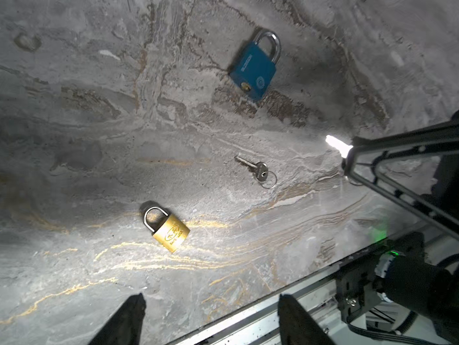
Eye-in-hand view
In the end effector's own frame, reaching the blue padlock at (253, 72) takes a move of 42 millimetres right, 82 millimetres up and 165 millimetres forward.
The Euclidean distance from the gripper fingertips to the brass padlock at (172, 233) is 102 millimetres.
The TCP must translate sideways to align with the silver shackle at (264, 33), by 55 millimetres right.
The side-to-side move that centers the gripper on the small key is 53 millimetres right.
To be level with the small key, the gripper must still advance 151 millimetres.
Depth-wise, along the approach, the silver shackle at (264, 33) lies in front of the fingers by 195 millimetres.
